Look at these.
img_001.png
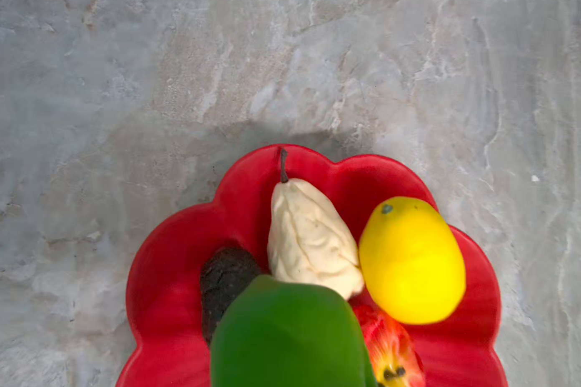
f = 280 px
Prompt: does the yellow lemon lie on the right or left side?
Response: Right.

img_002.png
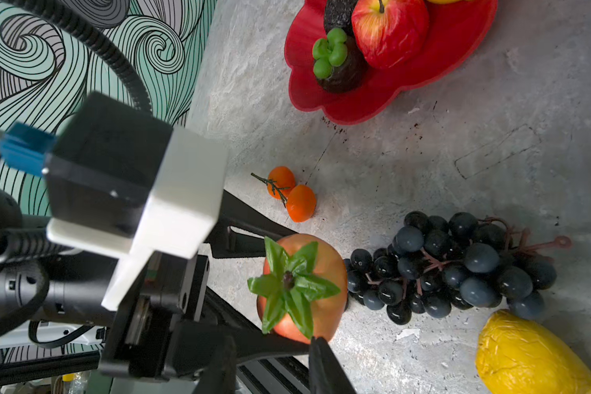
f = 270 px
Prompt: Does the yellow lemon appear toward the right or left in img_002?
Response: Right.

